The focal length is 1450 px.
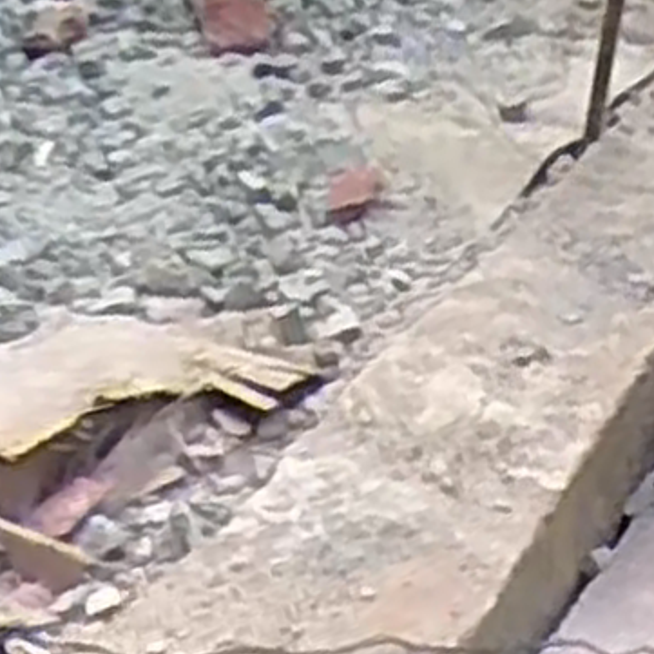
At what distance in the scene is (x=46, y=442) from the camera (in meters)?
0.716

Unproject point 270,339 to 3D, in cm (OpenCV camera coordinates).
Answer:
(-3.3, 0.7, 85.4)

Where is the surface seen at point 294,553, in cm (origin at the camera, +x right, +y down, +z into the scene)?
(-1.5, 10.5, 67.3)

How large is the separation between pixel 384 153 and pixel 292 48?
177mm

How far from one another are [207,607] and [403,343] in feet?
0.708

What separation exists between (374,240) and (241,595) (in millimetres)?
332

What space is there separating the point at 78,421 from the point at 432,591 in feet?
0.663

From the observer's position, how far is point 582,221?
916 millimetres

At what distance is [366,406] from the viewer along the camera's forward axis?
75.3 cm

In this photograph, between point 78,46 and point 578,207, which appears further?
point 78,46

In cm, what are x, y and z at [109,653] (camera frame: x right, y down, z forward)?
(-9.1, 13.7, 61.3)

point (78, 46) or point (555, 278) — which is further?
point (78, 46)

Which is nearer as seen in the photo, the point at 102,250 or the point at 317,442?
the point at 317,442

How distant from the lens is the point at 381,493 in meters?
0.703

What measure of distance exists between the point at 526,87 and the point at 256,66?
20.7 cm

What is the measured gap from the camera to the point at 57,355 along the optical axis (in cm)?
81.5

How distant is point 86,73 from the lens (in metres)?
1.116

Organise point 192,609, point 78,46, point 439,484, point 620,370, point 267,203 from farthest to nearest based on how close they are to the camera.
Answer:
point 78,46
point 267,203
point 620,370
point 439,484
point 192,609

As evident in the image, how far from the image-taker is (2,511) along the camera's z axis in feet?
2.299

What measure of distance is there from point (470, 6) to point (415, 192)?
0.295m

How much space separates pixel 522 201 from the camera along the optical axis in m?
0.952

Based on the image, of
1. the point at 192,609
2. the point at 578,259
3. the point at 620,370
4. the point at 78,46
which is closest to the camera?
the point at 192,609

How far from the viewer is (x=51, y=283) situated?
89.8 cm
